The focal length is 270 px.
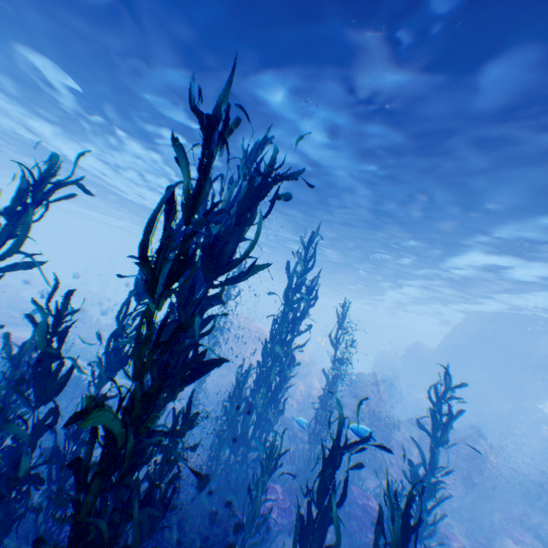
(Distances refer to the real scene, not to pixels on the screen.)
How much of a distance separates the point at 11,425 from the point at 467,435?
18.8m

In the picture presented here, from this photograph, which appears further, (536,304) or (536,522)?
(536,304)

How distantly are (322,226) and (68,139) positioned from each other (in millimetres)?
16917

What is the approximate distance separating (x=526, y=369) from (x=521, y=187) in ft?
70.4

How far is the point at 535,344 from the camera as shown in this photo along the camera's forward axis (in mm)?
22422

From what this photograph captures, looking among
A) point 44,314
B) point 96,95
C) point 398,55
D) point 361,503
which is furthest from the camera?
point 96,95

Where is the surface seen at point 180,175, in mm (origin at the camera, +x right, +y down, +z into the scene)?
(-5919, -6189, 17297)

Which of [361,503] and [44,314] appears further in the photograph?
[361,503]

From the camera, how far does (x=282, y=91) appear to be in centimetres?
845

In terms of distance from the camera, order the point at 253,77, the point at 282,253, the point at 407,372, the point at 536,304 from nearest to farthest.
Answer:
the point at 253,77, the point at 536,304, the point at 282,253, the point at 407,372

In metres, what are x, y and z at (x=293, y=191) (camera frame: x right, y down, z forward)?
(1.03, -4.42, 14.67)

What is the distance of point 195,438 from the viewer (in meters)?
11.9

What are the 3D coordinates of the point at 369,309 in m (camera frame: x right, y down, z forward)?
(17.97, 6.69, 51.56)

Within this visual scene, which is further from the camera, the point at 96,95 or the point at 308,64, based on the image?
the point at 96,95

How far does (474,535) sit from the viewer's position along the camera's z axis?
35.7ft

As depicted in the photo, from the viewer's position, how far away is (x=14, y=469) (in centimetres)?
335

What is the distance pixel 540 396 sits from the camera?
22.8 metres

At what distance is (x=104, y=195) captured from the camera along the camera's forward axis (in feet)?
92.8

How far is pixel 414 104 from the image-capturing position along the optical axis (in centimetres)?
754

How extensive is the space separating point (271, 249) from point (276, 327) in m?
21.2

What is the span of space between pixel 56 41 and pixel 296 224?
1426cm

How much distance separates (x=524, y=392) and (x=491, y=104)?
25658mm

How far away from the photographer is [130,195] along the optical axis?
2530cm
